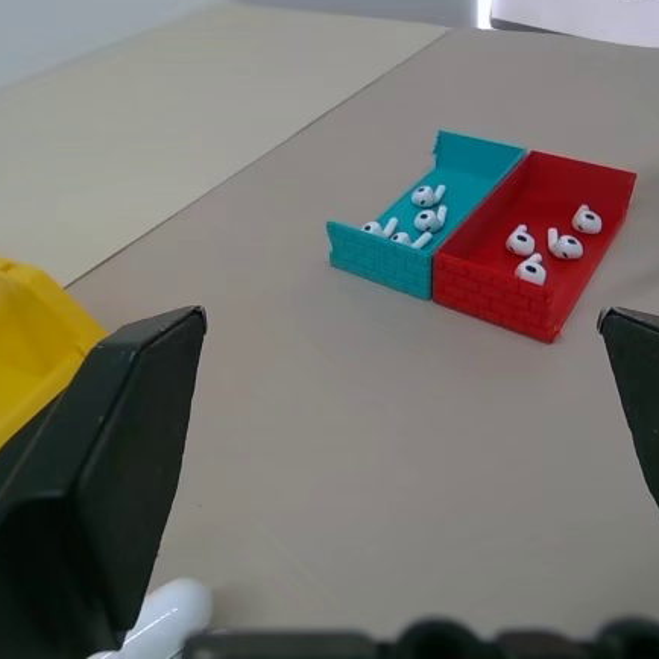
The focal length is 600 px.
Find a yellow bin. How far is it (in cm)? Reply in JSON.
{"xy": [22, 328], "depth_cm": 27.7}
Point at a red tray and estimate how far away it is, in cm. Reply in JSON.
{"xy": [474, 280], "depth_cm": 30.9}
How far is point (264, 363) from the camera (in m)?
0.305
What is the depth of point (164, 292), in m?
0.357
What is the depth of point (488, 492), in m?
0.240
